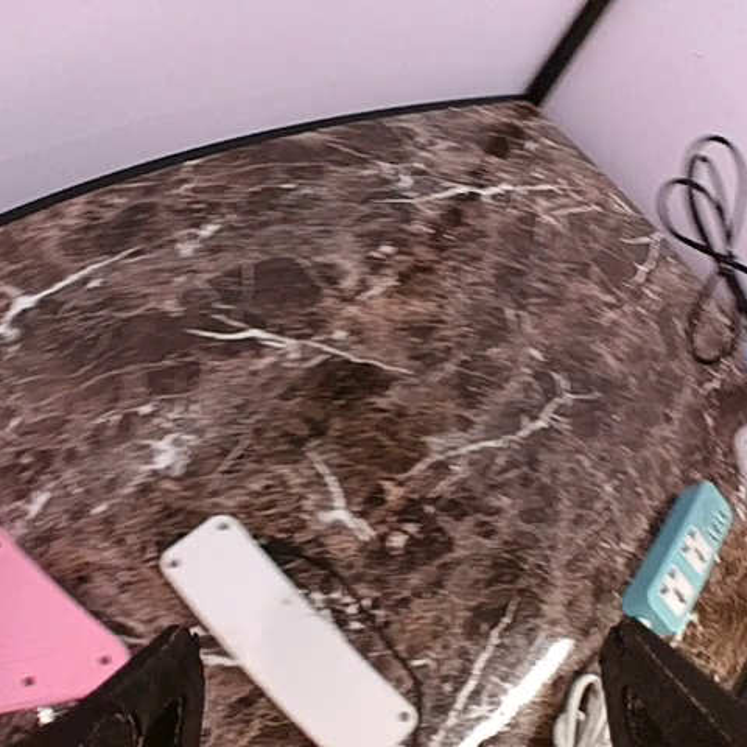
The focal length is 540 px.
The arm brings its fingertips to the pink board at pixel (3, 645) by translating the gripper 20.7 centimetres left, 12.1 centimetres down and 6.2 centimetres forward.
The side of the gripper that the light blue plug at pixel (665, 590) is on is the right.
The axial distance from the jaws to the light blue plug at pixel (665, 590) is 20.3 centimetres.
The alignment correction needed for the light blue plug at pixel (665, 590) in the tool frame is 20.9 centimetres right and 21.7 centimetres down.
